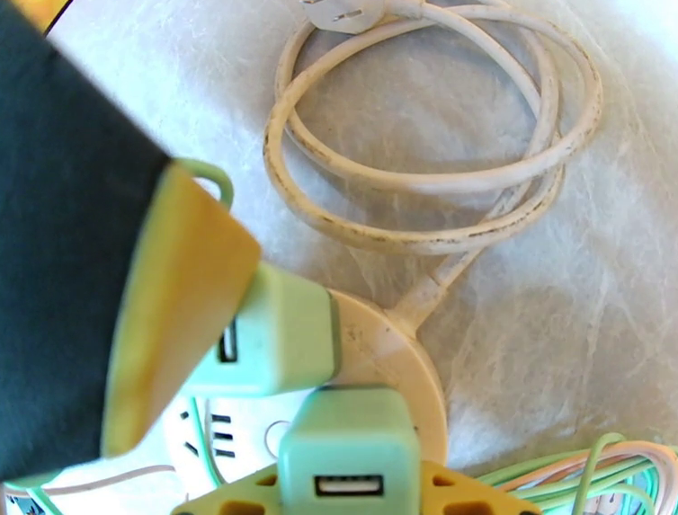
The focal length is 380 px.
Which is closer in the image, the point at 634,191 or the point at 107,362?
the point at 107,362

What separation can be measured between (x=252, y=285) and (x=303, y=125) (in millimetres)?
99

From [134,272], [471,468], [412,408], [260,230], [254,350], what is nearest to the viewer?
[134,272]

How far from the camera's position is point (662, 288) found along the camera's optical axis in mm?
105

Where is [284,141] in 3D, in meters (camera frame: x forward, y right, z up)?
(0.150, -0.023, 0.048)

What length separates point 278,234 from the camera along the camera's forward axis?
147mm

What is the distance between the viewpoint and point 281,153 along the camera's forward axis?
14.0 cm

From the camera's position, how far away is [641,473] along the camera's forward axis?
9.4cm

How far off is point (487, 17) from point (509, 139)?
0.185 feet

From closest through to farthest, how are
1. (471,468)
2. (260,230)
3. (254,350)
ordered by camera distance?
(254,350) → (471,468) → (260,230)

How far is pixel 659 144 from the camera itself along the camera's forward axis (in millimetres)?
108

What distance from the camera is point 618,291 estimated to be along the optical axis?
0.111m

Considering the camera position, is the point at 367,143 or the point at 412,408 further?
the point at 367,143

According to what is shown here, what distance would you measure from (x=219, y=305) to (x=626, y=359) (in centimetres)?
14.1

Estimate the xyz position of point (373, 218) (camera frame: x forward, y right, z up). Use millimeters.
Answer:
(138, 13, 14)

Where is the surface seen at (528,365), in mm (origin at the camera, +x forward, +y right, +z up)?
(118, 67, -38)

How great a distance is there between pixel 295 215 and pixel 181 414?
0.086 meters

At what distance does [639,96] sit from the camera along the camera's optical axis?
0.111m

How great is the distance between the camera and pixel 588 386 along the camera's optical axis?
0.364 ft

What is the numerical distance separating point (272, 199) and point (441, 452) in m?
0.110

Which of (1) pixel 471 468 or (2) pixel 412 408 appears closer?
(2) pixel 412 408

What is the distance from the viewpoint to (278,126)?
0.143 meters

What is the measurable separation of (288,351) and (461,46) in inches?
5.47
